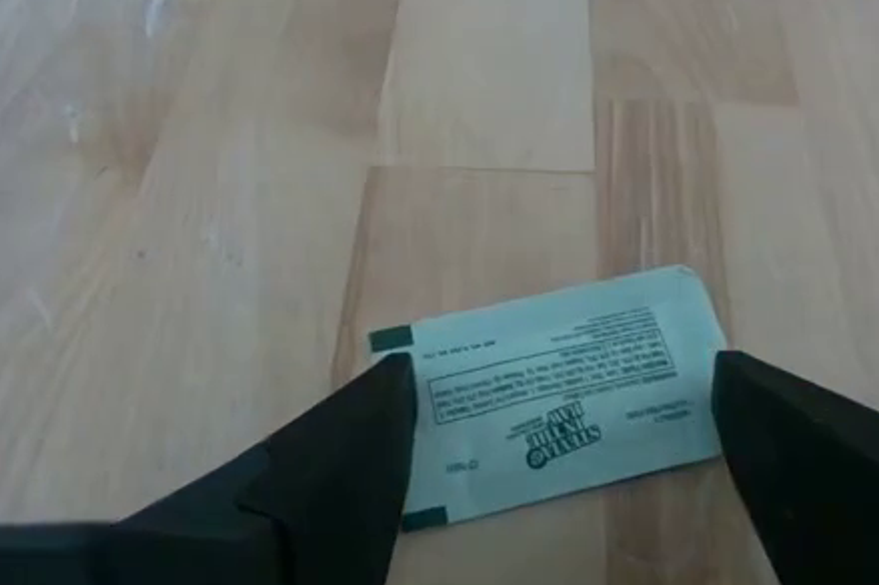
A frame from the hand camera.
1. Teleop here, how wide is the paper near (x=563, y=375) so I can set the jaws? A rough figure will do.
29 mm
